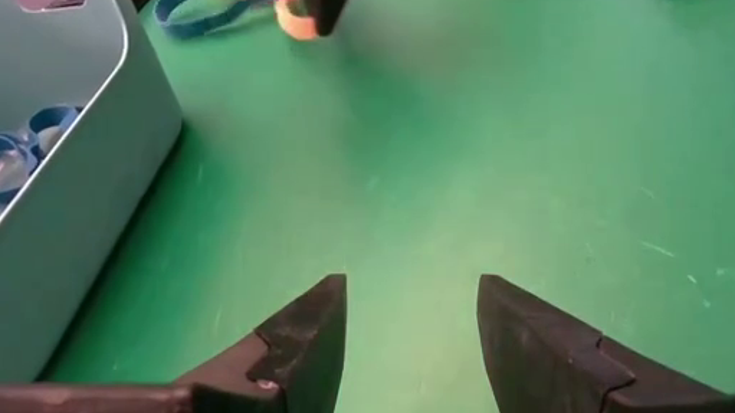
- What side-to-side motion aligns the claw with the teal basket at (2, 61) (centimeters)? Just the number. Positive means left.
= +28.2
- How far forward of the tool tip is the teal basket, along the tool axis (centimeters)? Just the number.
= 26.1
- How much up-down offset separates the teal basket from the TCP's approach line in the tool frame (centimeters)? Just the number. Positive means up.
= +4.9
